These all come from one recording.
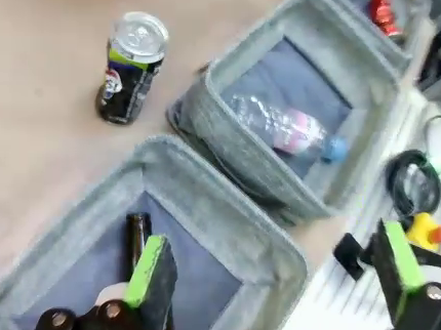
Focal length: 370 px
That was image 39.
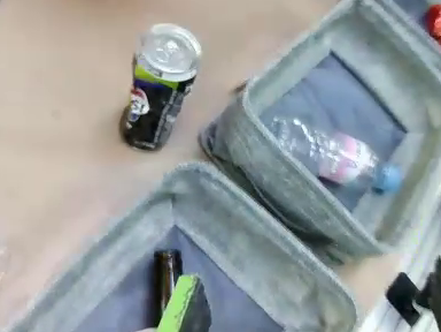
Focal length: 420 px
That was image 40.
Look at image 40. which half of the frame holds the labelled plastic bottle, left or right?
Right

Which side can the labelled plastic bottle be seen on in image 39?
Right

